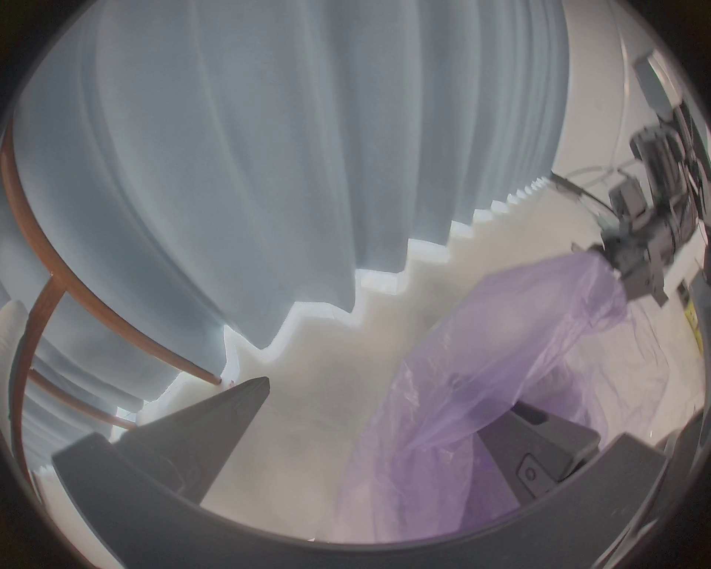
The z-distance from the camera to the spot at pixel (396, 337) is seventeen inches.
Relative to the camera, the spot at pixel (241, 213) sits at a depth of eleven inches.
Looking through the camera, the spot at pixel (426, 248) is about twenty-four inches away.
The z-distance from the camera to the spot at pixel (308, 316) is nineteen inches.
The range from the camera to the spot at pixel (270, 443) is eleven inches.
